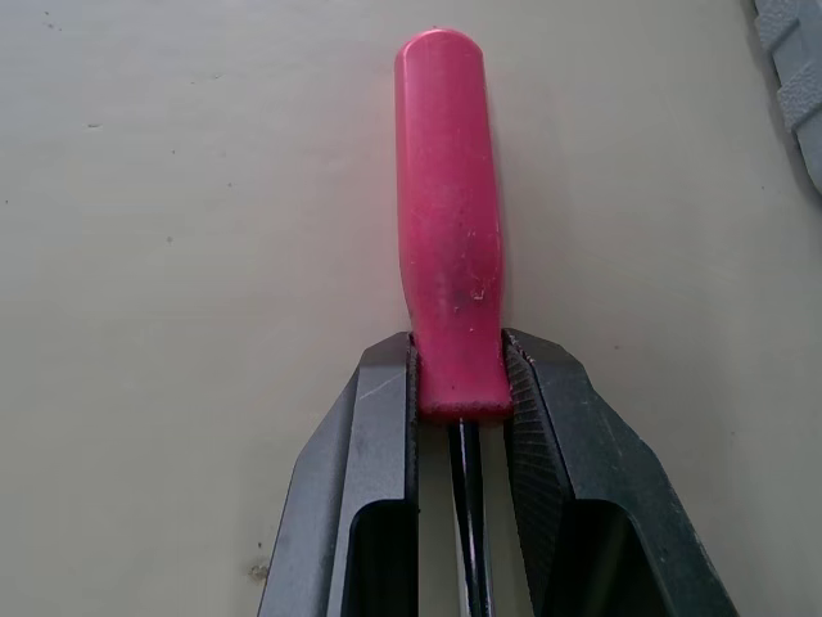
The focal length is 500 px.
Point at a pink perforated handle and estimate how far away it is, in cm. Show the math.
Position in the image: (446, 183)
Endpoints: (399, 228), (499, 221)
Size in the image = √((499 − 399)² + (228 − 221)²) = 100 px
Actual size ≈ 1.9 cm
Distance = focal length × actual size / size in the image = 500 × 1.9 / 100 = 9.5 cm
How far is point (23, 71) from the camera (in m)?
0.108
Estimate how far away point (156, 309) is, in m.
0.096
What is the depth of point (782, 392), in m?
0.107
